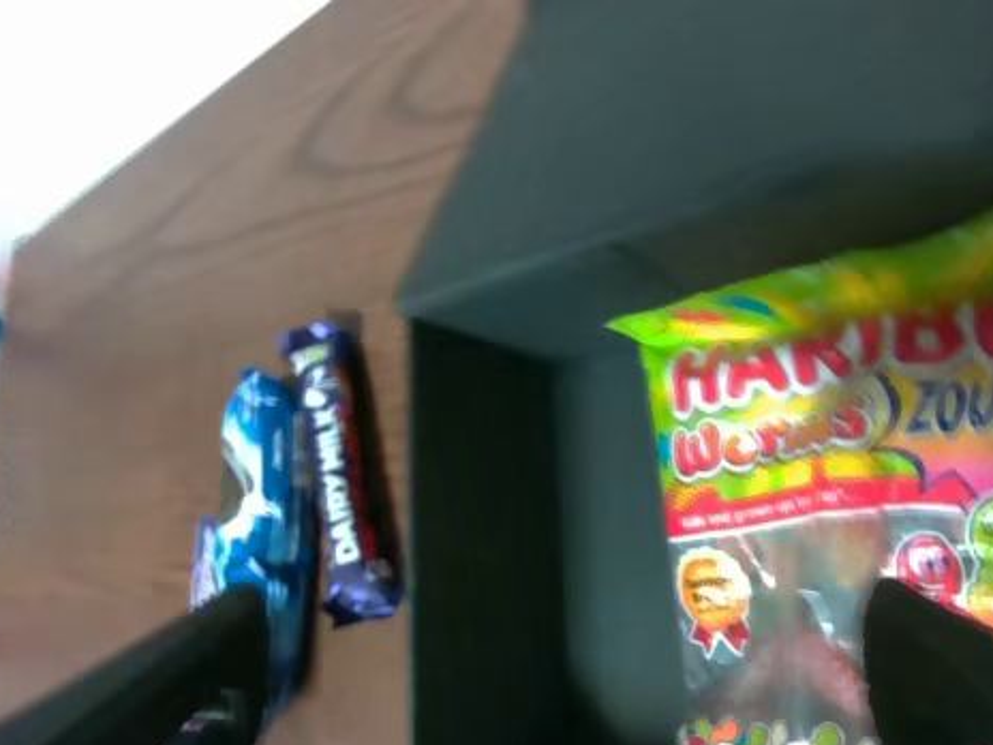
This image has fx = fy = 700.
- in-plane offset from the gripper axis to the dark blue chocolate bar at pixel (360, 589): left 3.3 inches and down 5.2 inches
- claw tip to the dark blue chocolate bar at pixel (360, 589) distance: 8.8 inches
